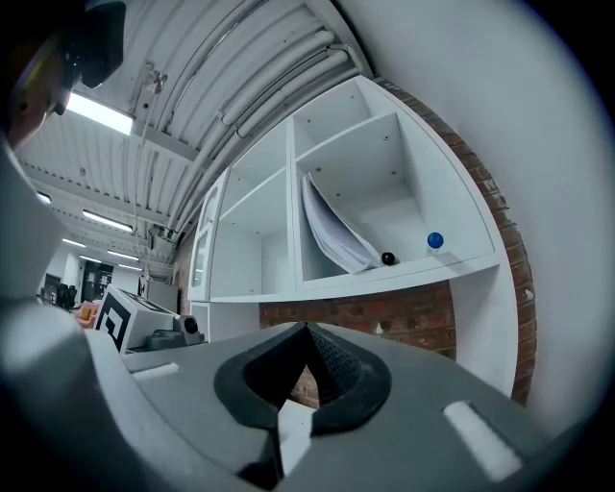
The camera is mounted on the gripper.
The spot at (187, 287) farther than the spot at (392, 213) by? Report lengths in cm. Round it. 134
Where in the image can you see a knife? no knife visible
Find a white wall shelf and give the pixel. (384, 280)
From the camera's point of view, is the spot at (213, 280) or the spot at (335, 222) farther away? spot at (213, 280)
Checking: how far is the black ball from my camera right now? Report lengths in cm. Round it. 17
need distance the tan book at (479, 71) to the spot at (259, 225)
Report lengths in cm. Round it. not in view
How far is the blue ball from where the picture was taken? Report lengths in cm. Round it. 11
